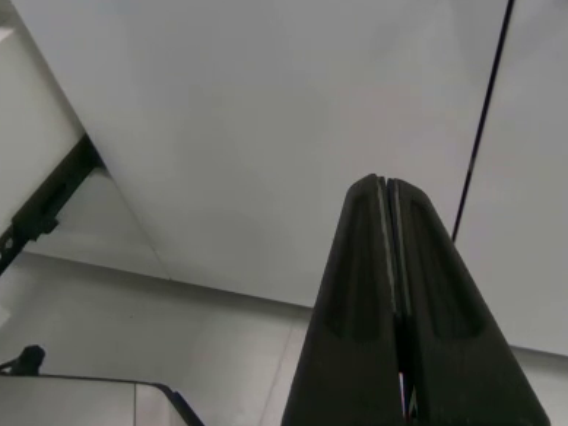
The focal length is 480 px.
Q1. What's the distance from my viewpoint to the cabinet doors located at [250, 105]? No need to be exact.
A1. The cabinet doors located at [250, 105] sits about 0.45 metres away.

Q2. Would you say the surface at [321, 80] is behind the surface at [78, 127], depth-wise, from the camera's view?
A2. nope

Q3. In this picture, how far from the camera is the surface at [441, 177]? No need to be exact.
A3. It's 0.46 metres away.

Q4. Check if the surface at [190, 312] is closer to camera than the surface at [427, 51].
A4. nope

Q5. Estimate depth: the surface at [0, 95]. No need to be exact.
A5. The camera is 0.47 metres from the surface at [0, 95].

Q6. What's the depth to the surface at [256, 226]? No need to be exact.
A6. I'd say 0.61 metres.

